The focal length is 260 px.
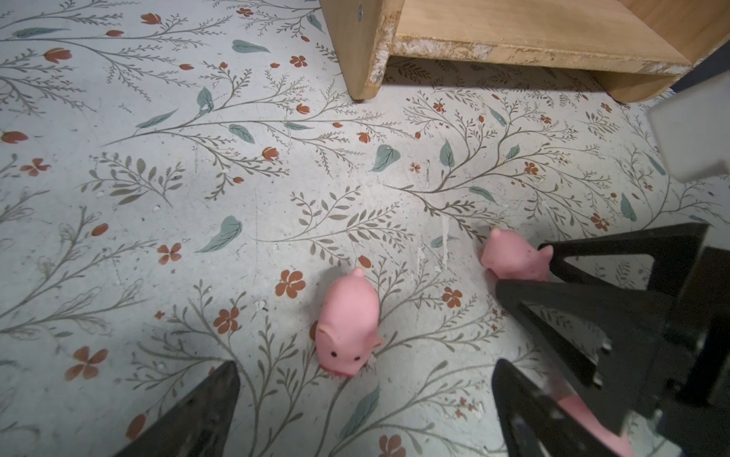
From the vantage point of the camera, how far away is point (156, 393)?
0.383ft

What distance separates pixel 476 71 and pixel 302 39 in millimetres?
202

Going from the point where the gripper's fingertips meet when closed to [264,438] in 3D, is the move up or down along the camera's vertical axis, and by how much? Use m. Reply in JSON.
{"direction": "down", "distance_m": 0.040}

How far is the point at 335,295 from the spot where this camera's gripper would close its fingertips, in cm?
4.4

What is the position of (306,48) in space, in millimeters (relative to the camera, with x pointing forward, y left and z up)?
(254, 59, 167)

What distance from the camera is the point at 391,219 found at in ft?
0.616

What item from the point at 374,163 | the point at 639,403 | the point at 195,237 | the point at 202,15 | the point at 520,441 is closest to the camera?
the point at 520,441

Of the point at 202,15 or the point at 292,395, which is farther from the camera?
the point at 202,15

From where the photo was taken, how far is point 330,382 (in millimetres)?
134

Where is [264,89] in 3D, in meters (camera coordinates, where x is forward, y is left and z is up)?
(0.216, 0.085, 0.109)

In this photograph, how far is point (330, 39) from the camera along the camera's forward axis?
0.269 meters

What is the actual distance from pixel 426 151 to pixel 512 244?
10.3cm

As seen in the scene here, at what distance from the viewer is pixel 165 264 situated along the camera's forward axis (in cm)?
14.1

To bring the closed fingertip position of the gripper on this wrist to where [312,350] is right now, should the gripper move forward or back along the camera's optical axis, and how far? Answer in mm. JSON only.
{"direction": "forward", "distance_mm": 45}

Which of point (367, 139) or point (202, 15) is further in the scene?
point (202, 15)

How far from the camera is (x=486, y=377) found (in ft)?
0.503

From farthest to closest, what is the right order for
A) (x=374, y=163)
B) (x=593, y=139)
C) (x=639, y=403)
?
(x=593, y=139) > (x=374, y=163) > (x=639, y=403)

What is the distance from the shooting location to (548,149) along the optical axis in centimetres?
27.0

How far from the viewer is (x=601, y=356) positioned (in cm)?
11.8

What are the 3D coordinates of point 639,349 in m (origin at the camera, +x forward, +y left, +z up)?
(0.102, -0.109, -0.045)

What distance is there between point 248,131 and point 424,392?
202 mm

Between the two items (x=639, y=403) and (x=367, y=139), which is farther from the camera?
(x=367, y=139)

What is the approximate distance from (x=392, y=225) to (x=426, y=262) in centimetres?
3.4

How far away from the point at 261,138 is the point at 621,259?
316 millimetres

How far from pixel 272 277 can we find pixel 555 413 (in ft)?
0.445

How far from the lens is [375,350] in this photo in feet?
0.479

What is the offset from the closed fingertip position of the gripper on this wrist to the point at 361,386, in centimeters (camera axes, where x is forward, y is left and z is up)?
(4.2, 0.2, -2.8)
